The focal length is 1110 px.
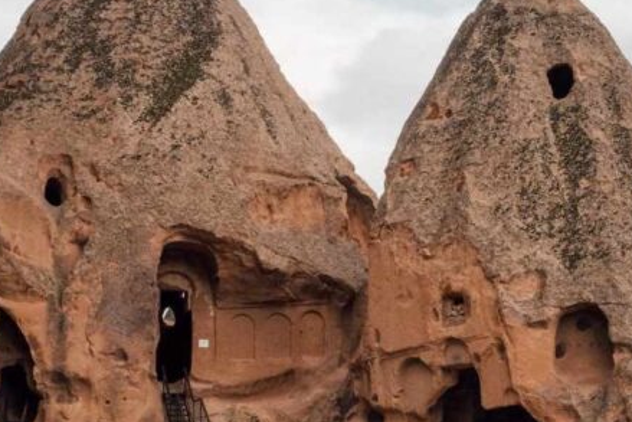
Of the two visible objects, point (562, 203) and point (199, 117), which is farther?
point (199, 117)

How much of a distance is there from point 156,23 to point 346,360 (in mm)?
5731

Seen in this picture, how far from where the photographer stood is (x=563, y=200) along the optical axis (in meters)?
12.3

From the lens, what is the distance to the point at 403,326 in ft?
42.0

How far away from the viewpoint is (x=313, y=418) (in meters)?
14.6

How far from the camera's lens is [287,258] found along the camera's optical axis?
15.6 m

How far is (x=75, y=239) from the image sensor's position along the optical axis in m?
14.7

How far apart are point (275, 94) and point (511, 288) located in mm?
6783

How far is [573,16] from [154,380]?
23.4 ft

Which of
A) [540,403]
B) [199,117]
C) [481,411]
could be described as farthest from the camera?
[199,117]

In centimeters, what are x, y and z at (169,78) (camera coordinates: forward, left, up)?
(1643, 205, 186)

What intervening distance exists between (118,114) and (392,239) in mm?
4708

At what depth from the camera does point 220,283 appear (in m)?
15.8

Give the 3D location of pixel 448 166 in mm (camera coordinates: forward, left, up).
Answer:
(13282, -1586, 537)

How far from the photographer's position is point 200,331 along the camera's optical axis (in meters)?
15.9

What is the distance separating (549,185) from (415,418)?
3.13 m

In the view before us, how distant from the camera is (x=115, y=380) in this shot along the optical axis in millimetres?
14036

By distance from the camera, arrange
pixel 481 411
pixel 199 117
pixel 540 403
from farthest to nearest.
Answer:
1. pixel 199 117
2. pixel 481 411
3. pixel 540 403

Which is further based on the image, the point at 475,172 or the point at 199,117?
the point at 199,117

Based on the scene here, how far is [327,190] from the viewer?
16431 mm

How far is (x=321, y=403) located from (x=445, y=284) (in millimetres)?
3181

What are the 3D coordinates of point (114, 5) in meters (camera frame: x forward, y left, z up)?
(17.26, 2.92, 3.00)

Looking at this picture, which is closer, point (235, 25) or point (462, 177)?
point (462, 177)
